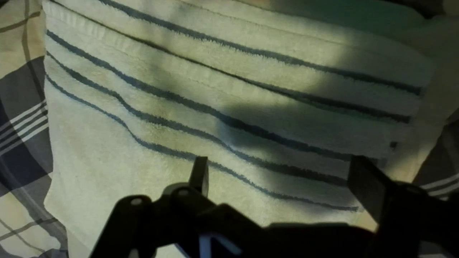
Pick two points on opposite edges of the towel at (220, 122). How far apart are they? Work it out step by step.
Actual span: about 38.6 cm
Endpoints: (49, 124), (410, 121)
Apparent span = sqrt((410 - 49)^2 + (124 - 121)^2) = 361 px
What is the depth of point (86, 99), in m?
0.267
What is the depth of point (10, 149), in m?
0.425
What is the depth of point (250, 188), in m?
0.231
